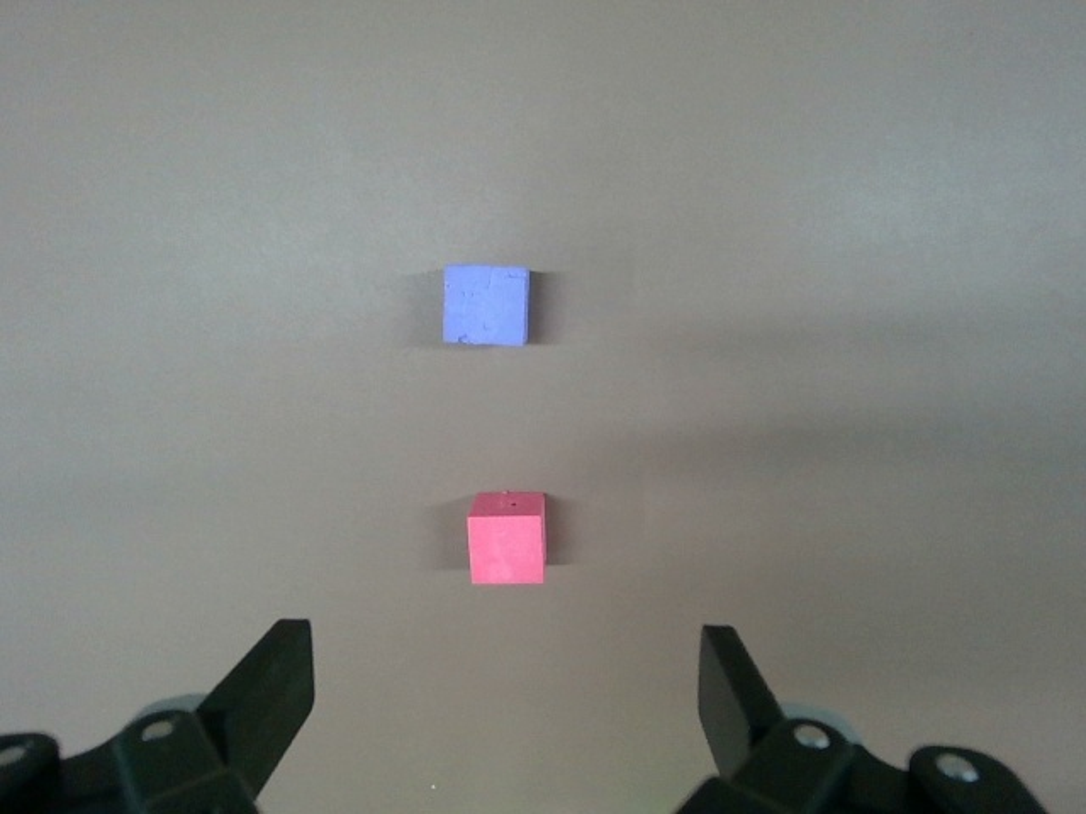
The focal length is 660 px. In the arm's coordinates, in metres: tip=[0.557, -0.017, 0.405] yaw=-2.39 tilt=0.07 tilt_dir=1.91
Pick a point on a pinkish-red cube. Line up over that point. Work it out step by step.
Pinkish-red cube: at (508, 541)
Going straight down, the gripper lands at: (550, 413)
Error right in the image ≈ -0.034 m
Error up in the image ≈ -0.097 m
Image right, in the arm's axes = (cos(yaw), sin(yaw)) = (cos(-2.39), sin(-2.39)) = (-0.731, -0.683)
Image up, in the arm's axes = (-sin(yaw), cos(yaw)) = (0.683, -0.731)
Move = error right × image right + error up × image up = -0.034 × (-0.731, -0.683) + (-0.097) × (0.683, -0.731) = (-0.041, 0.094) m
Target = tip + move = (0.557, -0.017) + (-0.041, 0.094) = (0.516, 0.077) m
Length of the move = √((-0.041)² + 0.094²) = 0.103 m
Lined up already (within 0.02 m)? 0.103 ≥ 0.02, so no
